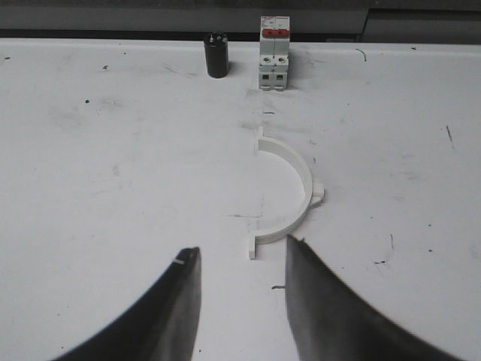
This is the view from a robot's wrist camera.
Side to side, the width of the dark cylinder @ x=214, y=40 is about 1in.
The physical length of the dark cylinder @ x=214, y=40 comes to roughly 2in.
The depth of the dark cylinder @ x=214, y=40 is 18in.
